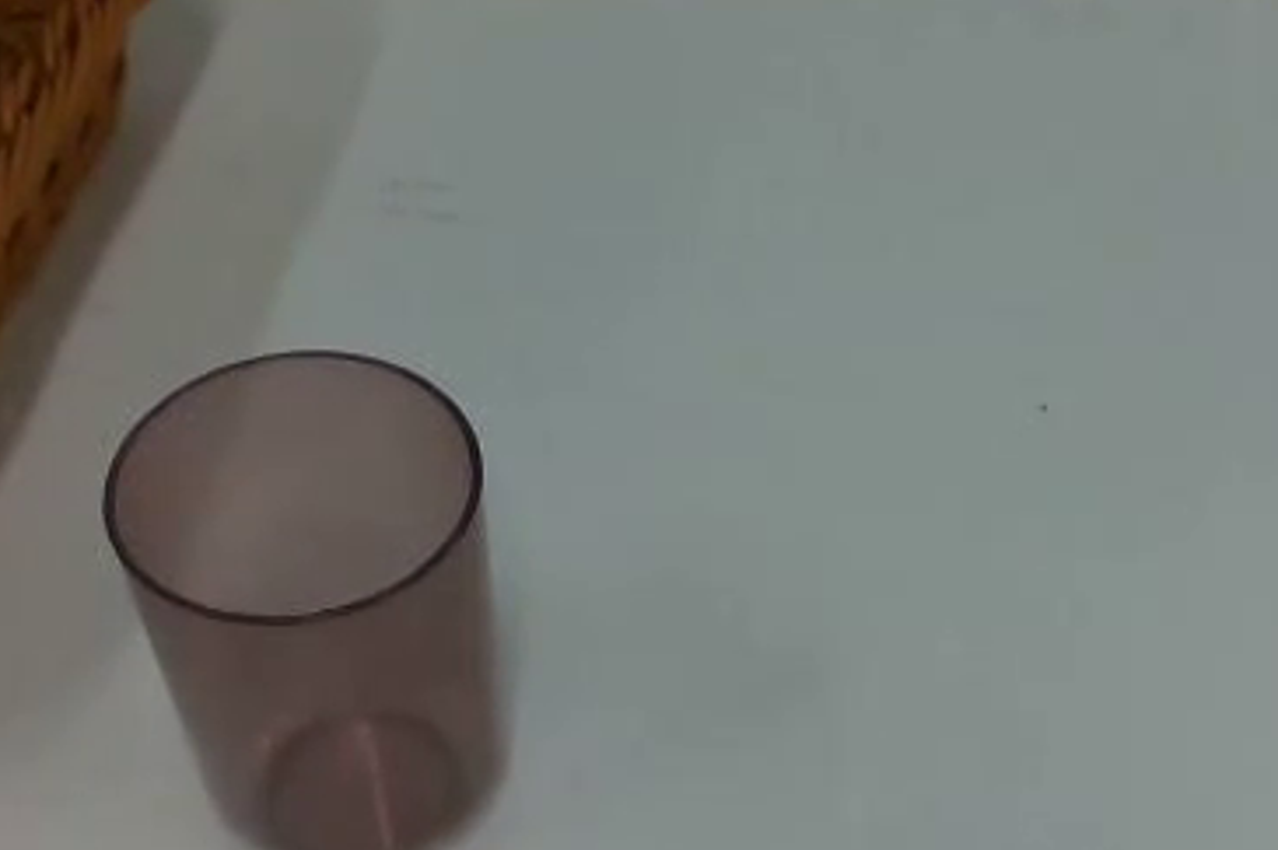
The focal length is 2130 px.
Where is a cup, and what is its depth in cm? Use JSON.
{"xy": [295, 533], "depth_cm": 44.2}
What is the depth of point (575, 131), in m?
0.62
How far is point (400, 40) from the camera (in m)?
0.65
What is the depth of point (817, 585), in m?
0.51
